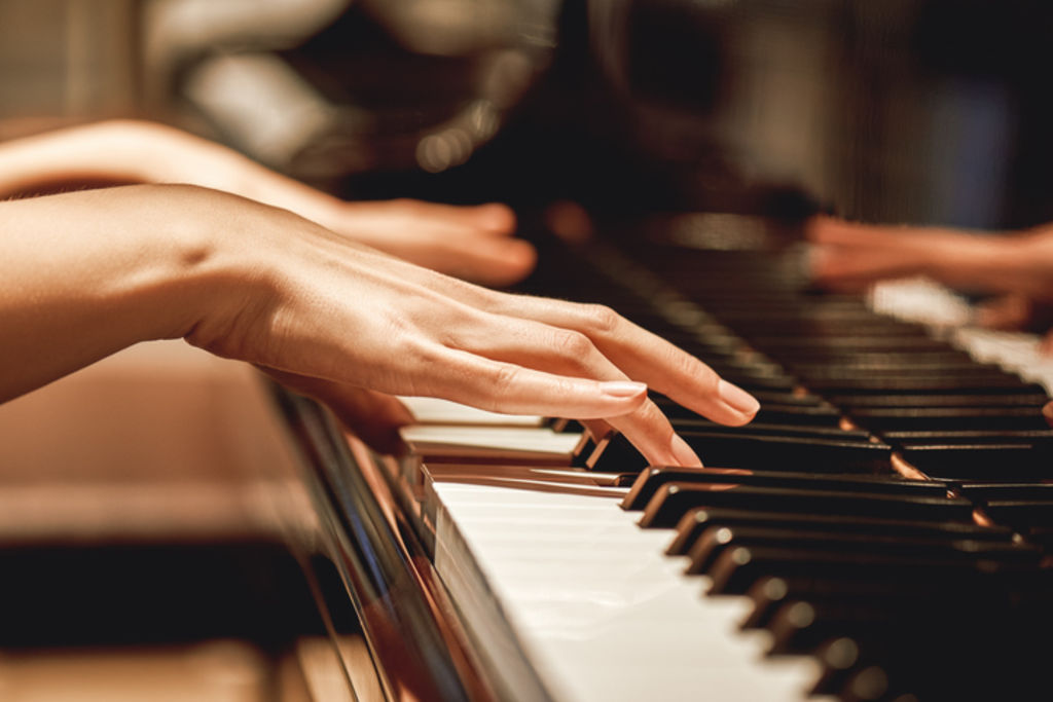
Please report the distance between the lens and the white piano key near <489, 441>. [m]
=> ~0.499m
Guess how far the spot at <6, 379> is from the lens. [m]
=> ~0.457m
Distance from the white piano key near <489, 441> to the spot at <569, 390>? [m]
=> ~0.056m
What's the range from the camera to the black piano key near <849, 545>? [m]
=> ~0.401m
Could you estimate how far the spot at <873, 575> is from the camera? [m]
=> ~0.386m
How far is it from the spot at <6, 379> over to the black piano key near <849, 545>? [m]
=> ~0.238m
